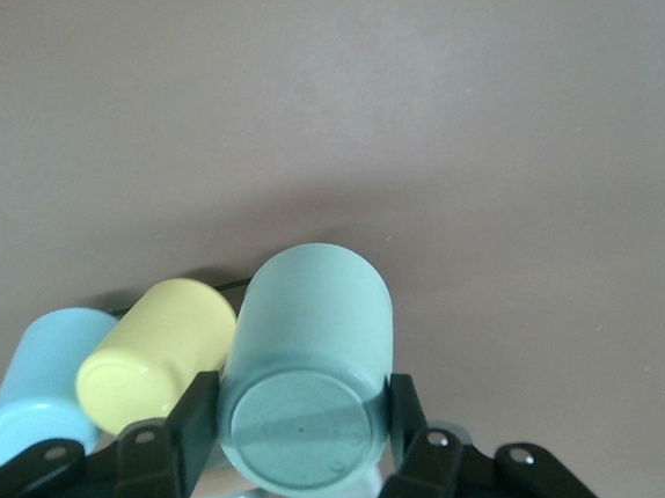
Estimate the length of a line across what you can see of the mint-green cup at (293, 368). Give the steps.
True size: about 5.4 cm
Edges: (227, 364), (390, 376)
Size in the image = sqrt((390 - 227)^2 + (376 - 364)^2) = 163 px
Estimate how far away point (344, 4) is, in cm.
34.9
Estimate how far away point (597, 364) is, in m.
0.416
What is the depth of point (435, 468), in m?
0.102
